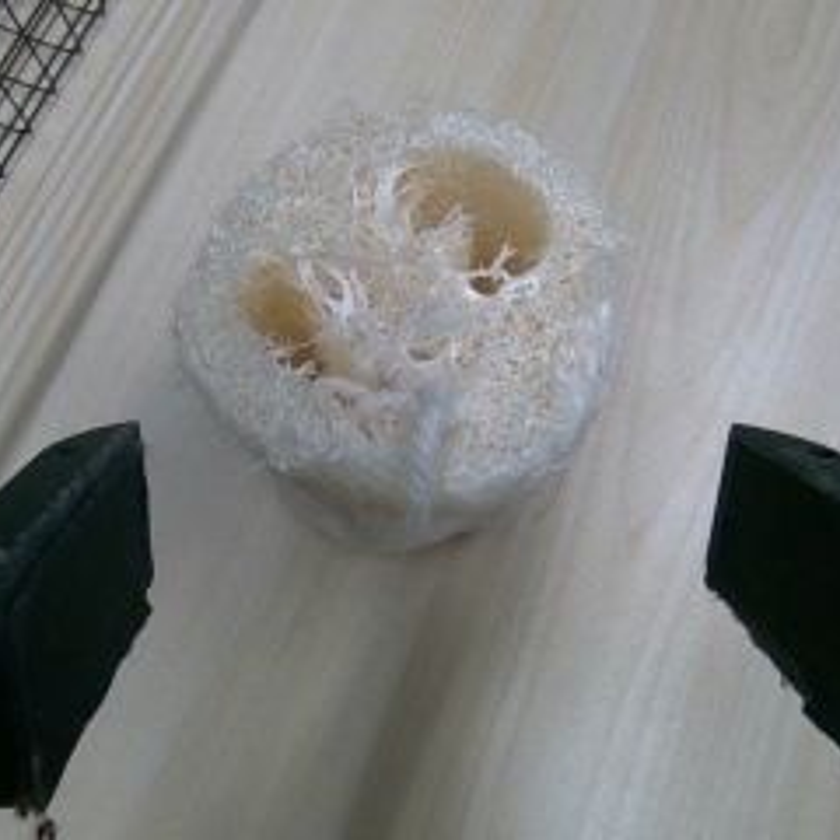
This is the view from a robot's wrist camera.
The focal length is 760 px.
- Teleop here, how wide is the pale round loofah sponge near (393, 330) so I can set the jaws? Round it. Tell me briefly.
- Somewhere near 6 cm.
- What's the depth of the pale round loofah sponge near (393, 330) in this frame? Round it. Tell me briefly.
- Roughly 10 cm.
